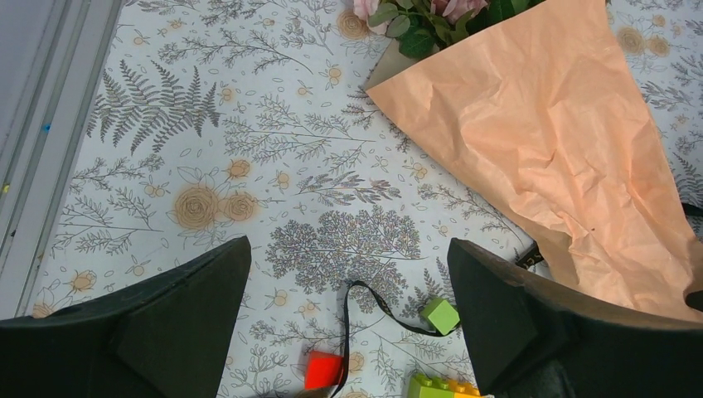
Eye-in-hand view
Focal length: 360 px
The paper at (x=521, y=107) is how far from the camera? About 32.7 centimeters.
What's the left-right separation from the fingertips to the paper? 15.7 centimeters to the right.
